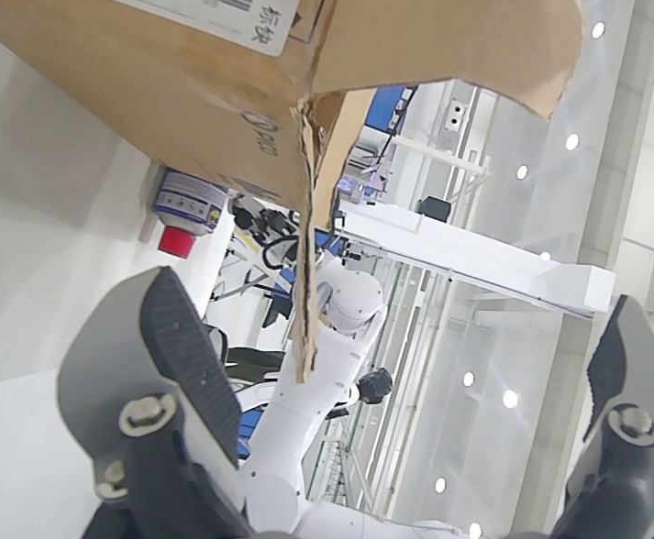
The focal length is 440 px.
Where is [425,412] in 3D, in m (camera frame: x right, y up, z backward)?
(1.499, -2.212, -6.534)

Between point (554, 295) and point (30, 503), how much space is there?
546.1 cm

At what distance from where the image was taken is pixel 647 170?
15.003 feet

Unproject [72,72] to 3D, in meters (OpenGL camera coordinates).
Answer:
(-0.137, 0.106, -0.259)

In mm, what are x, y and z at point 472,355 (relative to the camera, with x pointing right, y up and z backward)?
(2139, -1265, -6192)

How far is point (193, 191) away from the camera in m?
0.50

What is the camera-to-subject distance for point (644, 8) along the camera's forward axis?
4.97 meters

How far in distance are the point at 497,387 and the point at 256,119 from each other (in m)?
6.25

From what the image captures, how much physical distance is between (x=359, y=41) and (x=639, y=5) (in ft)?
23.24

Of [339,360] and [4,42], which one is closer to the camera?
[4,42]

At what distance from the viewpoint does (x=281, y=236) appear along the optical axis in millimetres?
724

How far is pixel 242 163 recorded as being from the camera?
1.042 feet

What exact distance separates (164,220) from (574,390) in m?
5.57

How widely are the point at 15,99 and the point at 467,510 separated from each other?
671.8 cm

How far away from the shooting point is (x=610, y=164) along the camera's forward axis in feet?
16.55

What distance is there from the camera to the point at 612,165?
16.470ft

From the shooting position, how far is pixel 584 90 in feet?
17.53

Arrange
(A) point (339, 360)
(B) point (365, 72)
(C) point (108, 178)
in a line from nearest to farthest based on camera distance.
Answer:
(B) point (365, 72) → (C) point (108, 178) → (A) point (339, 360)

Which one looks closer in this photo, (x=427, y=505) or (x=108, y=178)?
(x=108, y=178)

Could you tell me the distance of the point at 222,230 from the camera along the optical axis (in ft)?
2.81

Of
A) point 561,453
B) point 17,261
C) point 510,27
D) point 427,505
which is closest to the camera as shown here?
point 510,27

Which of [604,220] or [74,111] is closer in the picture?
[74,111]

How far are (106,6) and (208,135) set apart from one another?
95 mm
